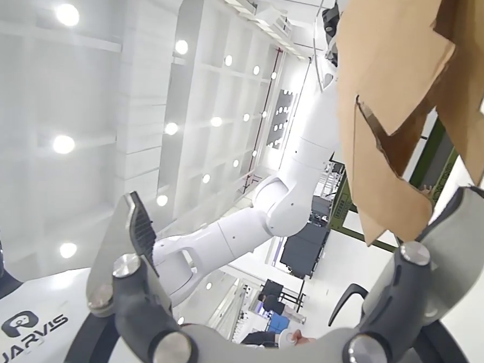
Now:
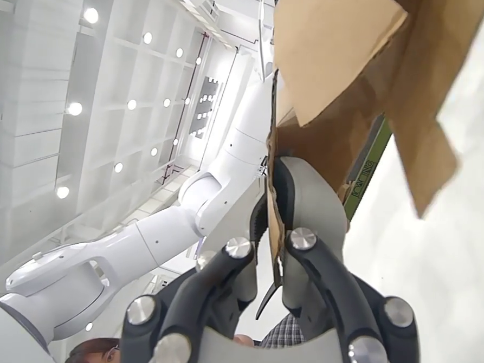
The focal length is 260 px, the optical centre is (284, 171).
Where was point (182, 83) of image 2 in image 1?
[260, 98]
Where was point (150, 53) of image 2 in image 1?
[231, 74]
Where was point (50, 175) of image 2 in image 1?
[153, 186]
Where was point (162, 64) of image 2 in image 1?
[242, 82]
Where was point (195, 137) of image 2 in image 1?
[272, 148]
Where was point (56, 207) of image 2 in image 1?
[157, 213]
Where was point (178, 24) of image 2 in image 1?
[254, 44]
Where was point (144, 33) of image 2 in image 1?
[226, 56]
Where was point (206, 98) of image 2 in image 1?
[282, 110]
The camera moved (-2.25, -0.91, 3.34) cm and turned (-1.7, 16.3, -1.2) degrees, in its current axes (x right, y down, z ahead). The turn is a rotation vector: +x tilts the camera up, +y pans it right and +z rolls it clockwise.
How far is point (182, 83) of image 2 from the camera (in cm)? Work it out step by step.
Same point in image 1: (260, 98)
Lens distortion: small
Without the rotation = (260, 98) rotated by (1.7, -16.3, 1.2) degrees = (182, 83)
Shift in x = 182 − 182 = 0 px, too small to triangulate
Depth by eye ≈ 606.5 cm
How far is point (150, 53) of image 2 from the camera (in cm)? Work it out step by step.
Same point in image 1: (231, 74)
Lens distortion: small
Without the rotation = (231, 74) rotated by (1.7, -16.3, 1.2) degrees = (148, 52)
Shift in x = 148 − 150 = -2 px, too small to triangulate
Depth by eye ≈ 479.9 cm
